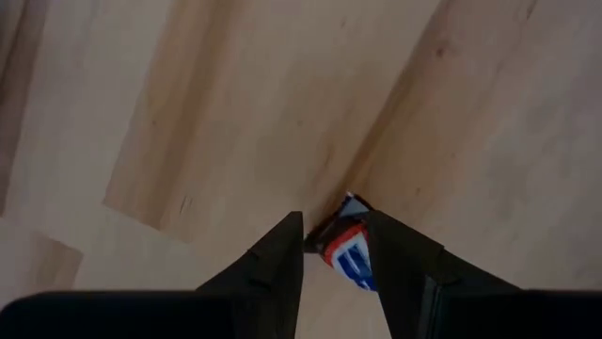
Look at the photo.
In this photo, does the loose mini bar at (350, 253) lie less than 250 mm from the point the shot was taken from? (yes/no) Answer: yes
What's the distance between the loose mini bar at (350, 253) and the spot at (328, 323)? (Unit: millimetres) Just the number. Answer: 54
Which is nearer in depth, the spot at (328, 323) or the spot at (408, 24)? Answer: spot at (408, 24)
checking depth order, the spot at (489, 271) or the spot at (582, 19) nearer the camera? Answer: spot at (582, 19)
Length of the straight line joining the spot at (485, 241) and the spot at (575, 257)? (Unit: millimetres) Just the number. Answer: 43
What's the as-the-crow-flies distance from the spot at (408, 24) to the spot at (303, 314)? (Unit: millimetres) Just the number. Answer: 139
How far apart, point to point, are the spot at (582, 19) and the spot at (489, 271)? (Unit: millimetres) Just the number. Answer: 110
